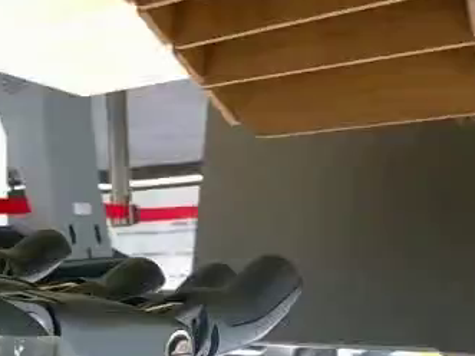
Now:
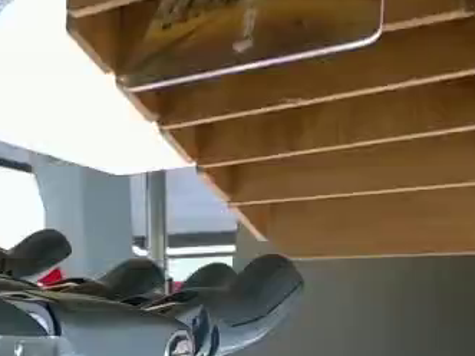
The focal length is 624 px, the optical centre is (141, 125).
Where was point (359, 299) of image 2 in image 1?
[321, 184]
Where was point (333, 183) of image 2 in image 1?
[301, 58]
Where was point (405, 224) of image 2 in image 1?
[366, 97]
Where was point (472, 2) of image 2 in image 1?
out of view
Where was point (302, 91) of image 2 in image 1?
out of view
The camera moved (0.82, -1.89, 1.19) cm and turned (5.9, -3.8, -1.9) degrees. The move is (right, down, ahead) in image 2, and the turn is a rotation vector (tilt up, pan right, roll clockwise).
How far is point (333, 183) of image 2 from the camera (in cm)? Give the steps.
In image 1: (301, 58)
Lens distortion: small
With the camera's turn undone = (301, 58) rotated by (-5.9, 3.8, 1.9) degrees = (346, 128)
Parallax in y = 128 − 183 = -55 px
Pixels from centre = 128 − 125 = 3 px
Depth = (focal length × move down − pixels from centre × move ahead) / parallax = (624 × (-1.89) − 3 × 1.19) / (-55) = (-1179.36 − 3.57) / (-55) = -1182.93 / (-55) = 21.5 cm
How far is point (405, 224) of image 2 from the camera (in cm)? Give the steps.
In image 1: (366, 97)
Lens distortion: small
With the camera's turn undone = (366, 97) rotated by (-5.9, 3.8, 1.9) degrees = (414, 170)
Parallax in y = 170 − 224 = -54 px
Pixels from centre = 170 − 125 = 45 px
Depth = (focal length × move down − pixels from centre × move ahead) / parallax = (624 × (-1.89) − 45 × 1.19) / (-54) = (-1179.36 − 53.55) / (-54) = -1232.91 / (-54) = 22.8 cm
